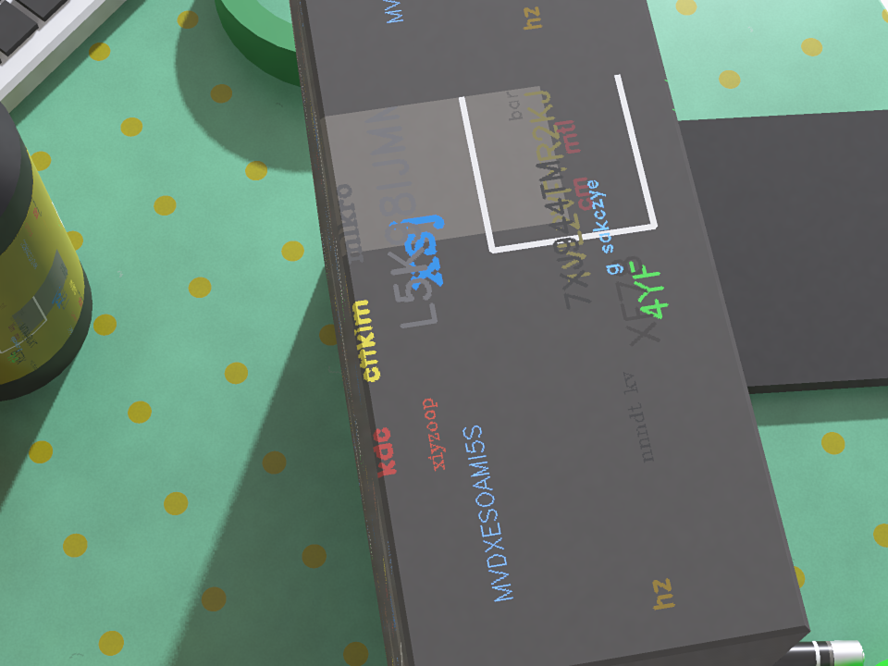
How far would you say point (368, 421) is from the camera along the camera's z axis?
0.738 feet

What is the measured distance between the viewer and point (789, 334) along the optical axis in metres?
0.54

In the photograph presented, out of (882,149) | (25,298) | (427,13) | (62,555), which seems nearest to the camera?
(427,13)

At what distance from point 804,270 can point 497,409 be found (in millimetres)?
347

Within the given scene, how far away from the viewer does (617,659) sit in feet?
0.69

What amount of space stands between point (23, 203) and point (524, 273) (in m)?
0.26

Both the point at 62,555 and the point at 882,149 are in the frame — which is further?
the point at 882,149

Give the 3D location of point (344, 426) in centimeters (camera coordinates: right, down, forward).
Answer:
(-3.4, 3.2, 53.2)

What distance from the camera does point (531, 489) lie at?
0.22m

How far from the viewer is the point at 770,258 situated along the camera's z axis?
0.55 meters

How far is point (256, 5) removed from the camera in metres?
0.57

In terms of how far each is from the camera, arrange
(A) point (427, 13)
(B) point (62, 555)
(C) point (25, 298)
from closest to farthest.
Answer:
(A) point (427, 13) < (C) point (25, 298) < (B) point (62, 555)

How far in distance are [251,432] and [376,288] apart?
309 mm

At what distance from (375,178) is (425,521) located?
5.4 cm

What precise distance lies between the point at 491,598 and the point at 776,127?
39.0 cm

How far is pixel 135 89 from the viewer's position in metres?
0.58

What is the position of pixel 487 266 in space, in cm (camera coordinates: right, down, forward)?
(0.6, -1.0, 23.1)

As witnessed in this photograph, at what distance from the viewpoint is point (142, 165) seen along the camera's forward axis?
1.866 ft

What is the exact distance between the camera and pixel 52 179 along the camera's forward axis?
56.6 centimetres

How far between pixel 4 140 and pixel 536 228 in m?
0.26

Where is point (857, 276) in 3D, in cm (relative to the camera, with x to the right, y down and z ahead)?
(14.4, -2.0, 54.7)

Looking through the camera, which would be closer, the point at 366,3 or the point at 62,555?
the point at 366,3
